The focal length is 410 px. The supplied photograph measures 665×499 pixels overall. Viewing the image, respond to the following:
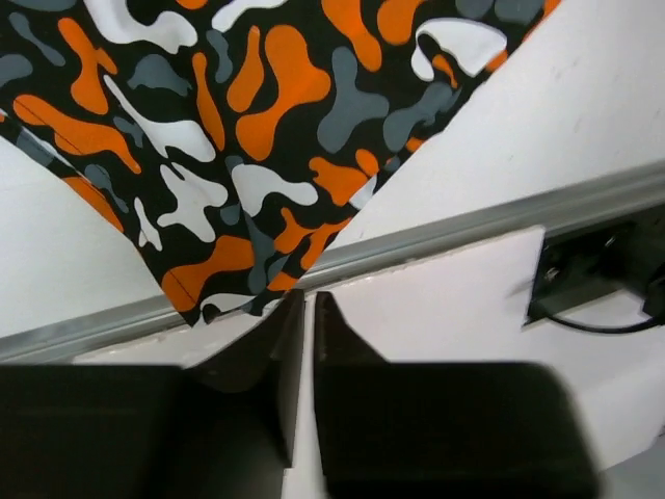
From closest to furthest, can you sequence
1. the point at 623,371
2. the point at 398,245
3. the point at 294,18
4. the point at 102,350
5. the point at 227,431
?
the point at 227,431
the point at 294,18
the point at 102,350
the point at 398,245
the point at 623,371

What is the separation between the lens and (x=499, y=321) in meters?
0.436

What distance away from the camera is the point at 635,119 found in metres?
0.372

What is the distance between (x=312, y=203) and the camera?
0.281m

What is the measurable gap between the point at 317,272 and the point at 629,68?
31.2 centimetres

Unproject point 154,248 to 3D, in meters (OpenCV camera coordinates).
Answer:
(-0.111, -0.001, 0.258)

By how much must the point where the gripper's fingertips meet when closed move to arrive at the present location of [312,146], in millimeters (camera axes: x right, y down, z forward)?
(-4, -84, 112)

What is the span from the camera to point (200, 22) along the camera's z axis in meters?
0.212

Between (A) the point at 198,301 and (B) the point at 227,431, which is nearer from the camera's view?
(B) the point at 227,431

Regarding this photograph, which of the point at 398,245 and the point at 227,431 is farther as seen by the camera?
the point at 398,245

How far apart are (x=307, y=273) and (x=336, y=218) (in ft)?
0.186

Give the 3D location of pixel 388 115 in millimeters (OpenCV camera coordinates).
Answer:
(40, -90, 269)

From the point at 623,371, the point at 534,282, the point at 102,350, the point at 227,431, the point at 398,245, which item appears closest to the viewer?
the point at 227,431

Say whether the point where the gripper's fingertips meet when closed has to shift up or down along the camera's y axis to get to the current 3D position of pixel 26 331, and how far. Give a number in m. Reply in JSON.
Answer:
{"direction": "down", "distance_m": 0.036}

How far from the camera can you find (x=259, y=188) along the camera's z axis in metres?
0.265

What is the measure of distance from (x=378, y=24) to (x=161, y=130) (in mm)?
143

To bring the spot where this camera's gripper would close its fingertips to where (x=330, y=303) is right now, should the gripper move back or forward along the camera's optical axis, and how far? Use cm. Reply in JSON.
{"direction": "back", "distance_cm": 2.3}

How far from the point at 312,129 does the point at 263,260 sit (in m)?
0.097

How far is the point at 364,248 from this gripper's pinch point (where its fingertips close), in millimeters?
188

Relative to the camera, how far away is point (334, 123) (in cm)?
25.8

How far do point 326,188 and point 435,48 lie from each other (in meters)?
0.115

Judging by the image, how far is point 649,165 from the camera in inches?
16.34

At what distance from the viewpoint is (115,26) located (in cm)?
20.2

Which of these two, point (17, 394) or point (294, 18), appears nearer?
point (17, 394)

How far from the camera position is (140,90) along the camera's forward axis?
219mm

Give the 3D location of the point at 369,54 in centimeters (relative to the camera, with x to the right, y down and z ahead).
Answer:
(2.6, -12.0, 24.8)

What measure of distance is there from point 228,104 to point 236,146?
25mm
